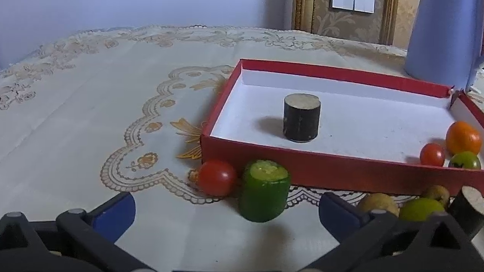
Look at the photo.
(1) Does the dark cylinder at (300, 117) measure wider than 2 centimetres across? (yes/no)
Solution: Yes
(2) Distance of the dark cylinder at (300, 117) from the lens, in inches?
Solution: It's about 9.6 inches away.
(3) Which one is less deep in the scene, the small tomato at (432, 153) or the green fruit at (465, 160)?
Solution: The green fruit is in front.
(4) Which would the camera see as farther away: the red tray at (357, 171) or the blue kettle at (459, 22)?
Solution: The blue kettle, by depth.
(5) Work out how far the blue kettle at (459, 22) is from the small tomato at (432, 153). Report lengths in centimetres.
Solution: Straight line: 31.5 centimetres.
